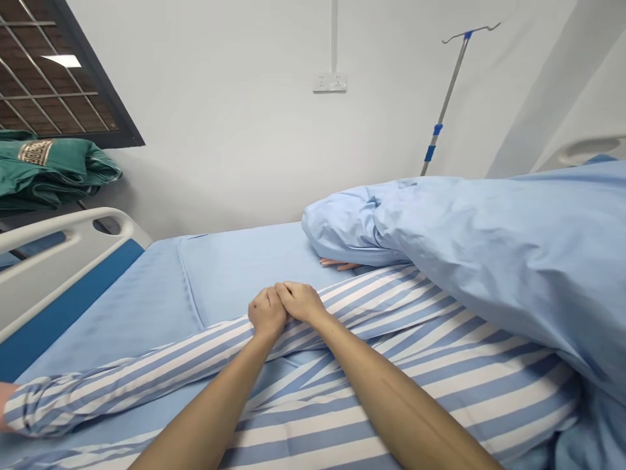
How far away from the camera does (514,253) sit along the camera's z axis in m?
0.254

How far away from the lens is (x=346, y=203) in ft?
1.787

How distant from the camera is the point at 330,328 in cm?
30.3

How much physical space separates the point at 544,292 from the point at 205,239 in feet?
3.089

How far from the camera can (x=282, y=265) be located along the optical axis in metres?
0.667

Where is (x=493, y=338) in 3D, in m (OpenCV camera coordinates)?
(0.272, 0.208, 0.323)

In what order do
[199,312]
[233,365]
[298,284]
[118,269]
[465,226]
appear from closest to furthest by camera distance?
[233,365] < [465,226] < [298,284] < [199,312] < [118,269]

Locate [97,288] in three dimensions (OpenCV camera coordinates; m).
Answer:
(-0.643, 0.210, 0.568)

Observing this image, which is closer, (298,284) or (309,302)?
(309,302)

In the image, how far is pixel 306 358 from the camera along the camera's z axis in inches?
15.22

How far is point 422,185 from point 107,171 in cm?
138.6

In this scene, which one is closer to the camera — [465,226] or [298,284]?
[465,226]

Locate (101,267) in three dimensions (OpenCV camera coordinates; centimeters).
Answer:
(-67.1, 13.5, 60.2)

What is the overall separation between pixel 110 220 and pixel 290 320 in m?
1.430

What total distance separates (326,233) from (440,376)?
398 mm

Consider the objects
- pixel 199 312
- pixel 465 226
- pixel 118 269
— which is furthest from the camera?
pixel 118 269

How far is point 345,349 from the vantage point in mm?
276

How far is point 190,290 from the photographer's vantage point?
1.876 ft

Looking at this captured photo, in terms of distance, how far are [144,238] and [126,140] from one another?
0.687m

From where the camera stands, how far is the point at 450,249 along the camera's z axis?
307 millimetres

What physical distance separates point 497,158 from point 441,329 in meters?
1.268

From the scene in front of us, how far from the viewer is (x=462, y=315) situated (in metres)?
0.362
